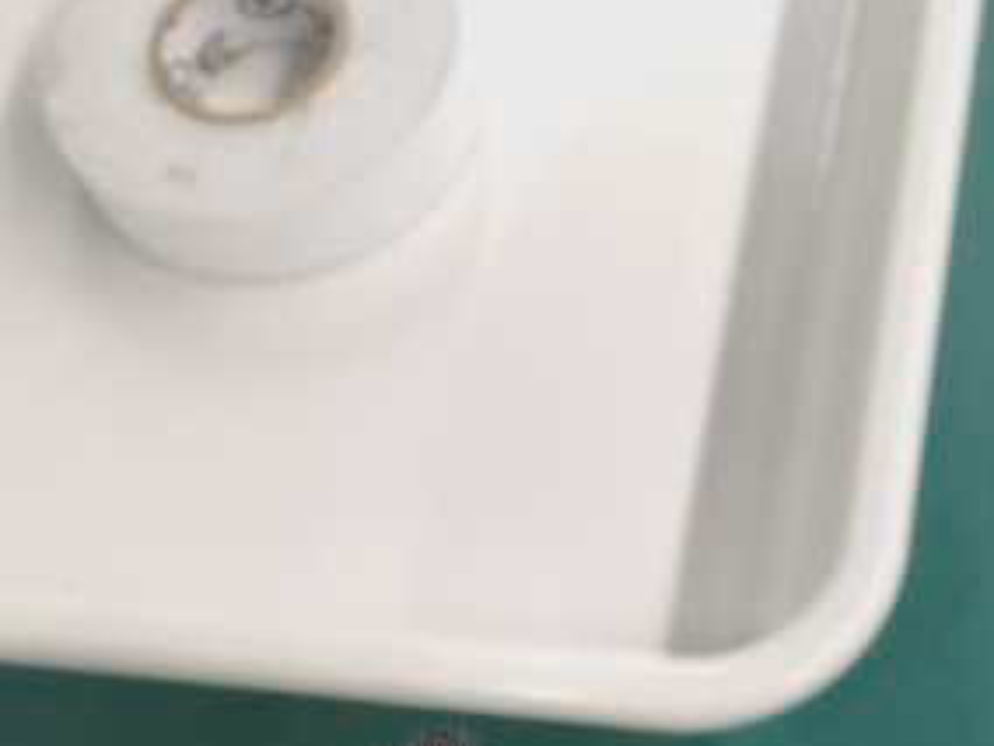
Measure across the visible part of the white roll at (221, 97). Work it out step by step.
Real span: about 7.2 cm
Opposite edges: (64, 150), (459, 18)
Span in the image = sqrt((459 - 64)^2 + (150 - 18)^2) = 416 px
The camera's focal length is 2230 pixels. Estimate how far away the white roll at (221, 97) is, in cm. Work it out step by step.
Depth = focal length * real span / span in the image = 2230 * 7.2 / 416 = 38.6 cm
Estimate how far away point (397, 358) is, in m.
0.393
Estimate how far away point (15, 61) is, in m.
0.425
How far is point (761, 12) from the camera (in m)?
0.420
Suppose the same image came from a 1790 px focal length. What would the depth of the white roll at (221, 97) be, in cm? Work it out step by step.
Depth = focal length * real span / span in the image = 1790 * 7.2 / 416 = 31.0 cm
